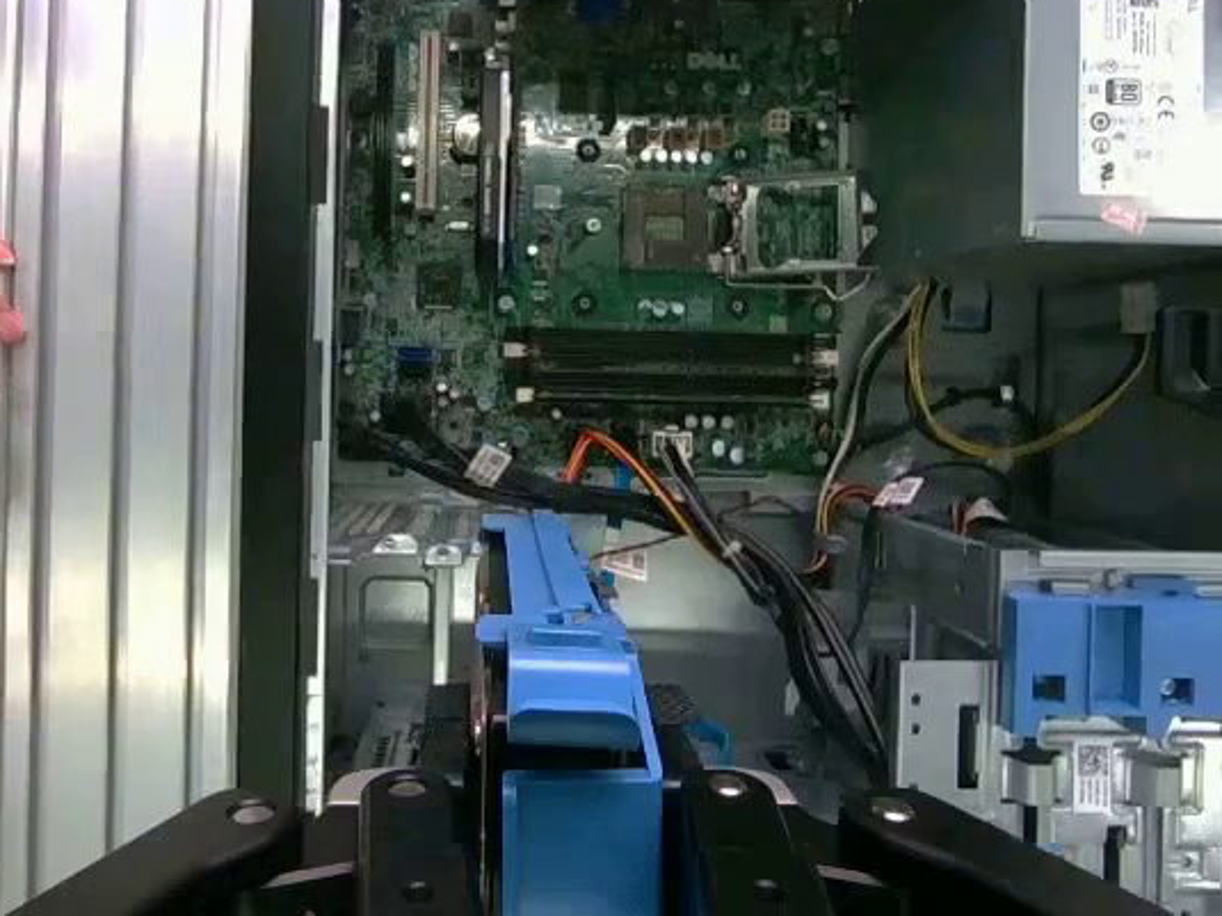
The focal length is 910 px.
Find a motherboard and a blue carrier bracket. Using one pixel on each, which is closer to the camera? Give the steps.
Motherboard: at (606, 218), depth ≈ 44.6 cm
Blue carrier bracket: at (581, 818), depth ≈ 11.7 cm
Comparison: 11.7 < 44.6
Answer: blue carrier bracket
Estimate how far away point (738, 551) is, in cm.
38.9
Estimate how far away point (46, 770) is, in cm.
46.0
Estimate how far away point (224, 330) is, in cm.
46.2
